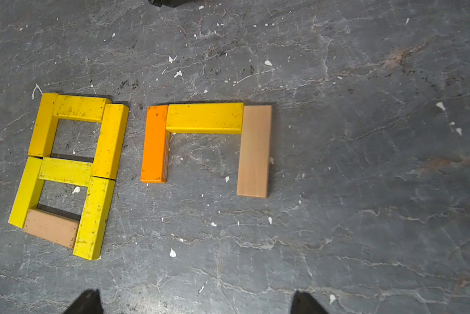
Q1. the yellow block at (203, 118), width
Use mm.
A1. 32 mm

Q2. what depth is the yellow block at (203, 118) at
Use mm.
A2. 301 mm

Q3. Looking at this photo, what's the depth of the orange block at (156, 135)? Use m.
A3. 0.318 m

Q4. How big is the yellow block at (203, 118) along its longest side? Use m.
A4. 0.089 m

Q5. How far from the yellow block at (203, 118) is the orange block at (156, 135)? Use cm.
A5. 6.1 cm

